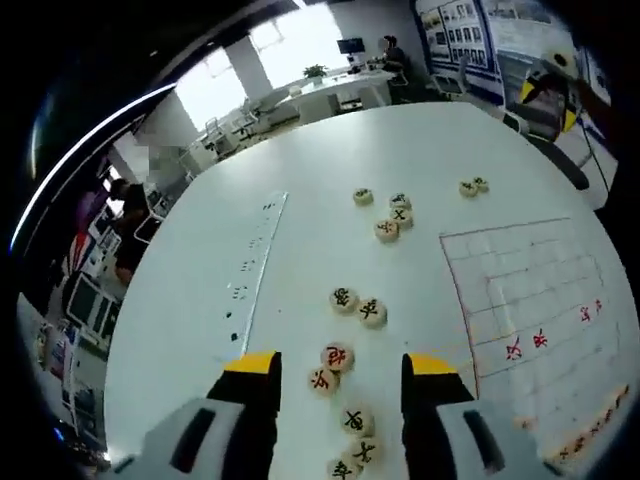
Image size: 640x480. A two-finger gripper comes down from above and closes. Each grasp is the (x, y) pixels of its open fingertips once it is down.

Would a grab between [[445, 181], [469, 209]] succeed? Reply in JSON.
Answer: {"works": false, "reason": "slips"}

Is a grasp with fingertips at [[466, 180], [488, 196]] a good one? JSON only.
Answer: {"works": true}

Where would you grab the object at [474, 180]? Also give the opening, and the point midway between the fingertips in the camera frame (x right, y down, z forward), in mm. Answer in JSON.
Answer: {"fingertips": [[452, 194], [490, 184]], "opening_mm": 76, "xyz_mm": [194, -99, 240]}

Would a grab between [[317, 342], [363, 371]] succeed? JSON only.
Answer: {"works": true}

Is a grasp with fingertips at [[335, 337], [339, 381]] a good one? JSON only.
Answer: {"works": false, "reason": "finger_hits_object"}

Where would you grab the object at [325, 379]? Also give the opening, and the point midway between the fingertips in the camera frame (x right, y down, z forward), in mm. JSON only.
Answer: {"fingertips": [[311, 357], [354, 380]], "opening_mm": 47, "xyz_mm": [-3, 97, 169]}

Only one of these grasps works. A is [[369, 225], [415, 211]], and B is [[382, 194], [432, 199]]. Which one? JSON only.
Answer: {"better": "A", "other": "slips"}

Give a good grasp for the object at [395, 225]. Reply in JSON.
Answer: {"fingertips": [[380, 215], [420, 224]]}

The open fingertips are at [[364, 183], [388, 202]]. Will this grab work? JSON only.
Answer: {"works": false, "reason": "slips"}

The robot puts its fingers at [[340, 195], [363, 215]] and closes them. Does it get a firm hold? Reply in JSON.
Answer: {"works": false, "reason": "slips"}

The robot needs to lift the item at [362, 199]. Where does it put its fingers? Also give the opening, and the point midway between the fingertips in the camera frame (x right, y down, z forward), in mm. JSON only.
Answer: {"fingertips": [[346, 203], [380, 194]], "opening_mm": 49, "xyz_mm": [39, -85, 288]}

